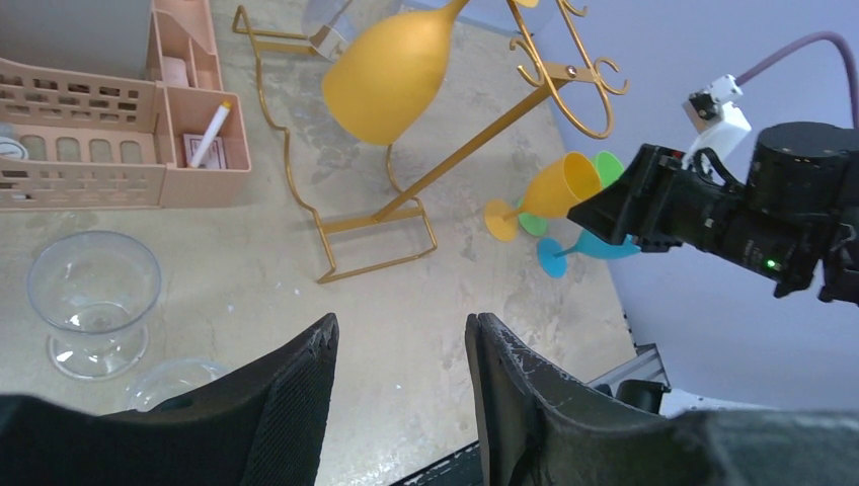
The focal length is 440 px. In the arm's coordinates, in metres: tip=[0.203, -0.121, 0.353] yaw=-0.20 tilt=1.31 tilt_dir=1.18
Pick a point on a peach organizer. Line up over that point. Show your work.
Peach organizer: pixel (99, 126)
Going straight down, the gripper lands at: (218, 396)
Offset right in the picture ≈ -0.153 m
Offset up in the picture ≈ 0.236 m
Picture right, in the arm's axes = (cos(yaw), sin(yaw)) = (cos(-0.20), sin(-0.20)) = (0.980, -0.199)
Picture up, in the arm's axes = (-sin(yaw), cos(yaw)) = (0.199, 0.980)
Move = offset right × picture right + offset up × picture up = -0.153 × (0.980, -0.199) + 0.236 × (0.199, 0.980) = (-0.103, 0.262) m
Goal = tip + move = (0.203, -0.121) + (-0.103, 0.262) = (0.100, 0.141) m
Distance to move = √((-0.103)² + 0.262²) = 0.282 m
Lined up before moving (within 0.02 m)? 0.282 ≥ 0.02, so no
